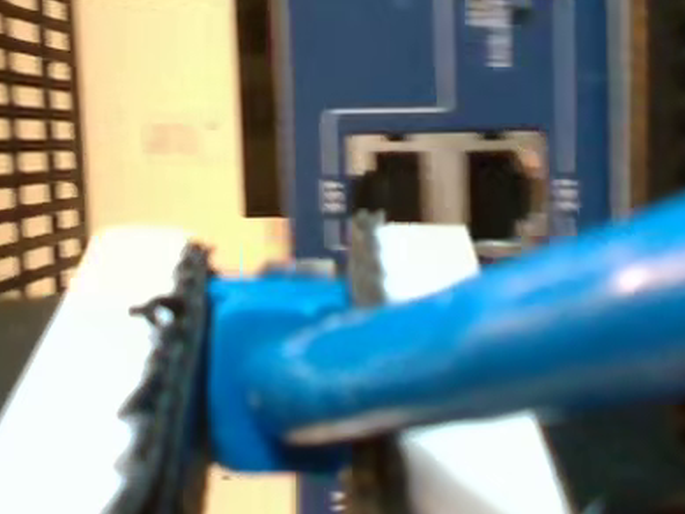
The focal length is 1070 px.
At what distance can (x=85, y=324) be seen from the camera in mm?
85

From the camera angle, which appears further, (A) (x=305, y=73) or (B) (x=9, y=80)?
(B) (x=9, y=80)

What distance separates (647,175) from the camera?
0.451 ft

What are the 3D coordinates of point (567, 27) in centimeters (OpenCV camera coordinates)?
(3.0, -3.0, 14.3)

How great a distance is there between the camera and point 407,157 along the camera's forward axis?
0.146 meters

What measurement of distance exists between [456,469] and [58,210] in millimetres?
473

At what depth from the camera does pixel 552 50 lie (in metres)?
0.144

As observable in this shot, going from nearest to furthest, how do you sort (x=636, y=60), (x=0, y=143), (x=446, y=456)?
1. (x=446, y=456)
2. (x=636, y=60)
3. (x=0, y=143)

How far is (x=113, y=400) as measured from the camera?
0.250 feet

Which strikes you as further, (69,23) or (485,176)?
(69,23)

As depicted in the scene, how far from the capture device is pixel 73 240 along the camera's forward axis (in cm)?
53.8

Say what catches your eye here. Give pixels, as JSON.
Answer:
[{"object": "cable", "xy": [472, 344]}]

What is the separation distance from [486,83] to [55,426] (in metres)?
0.089

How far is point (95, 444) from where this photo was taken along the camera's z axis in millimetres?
71

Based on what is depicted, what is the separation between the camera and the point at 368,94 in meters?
0.145

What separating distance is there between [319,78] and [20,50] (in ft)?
1.177

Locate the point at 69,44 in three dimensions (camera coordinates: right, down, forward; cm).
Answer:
(-13.6, -10.6, 53.1)
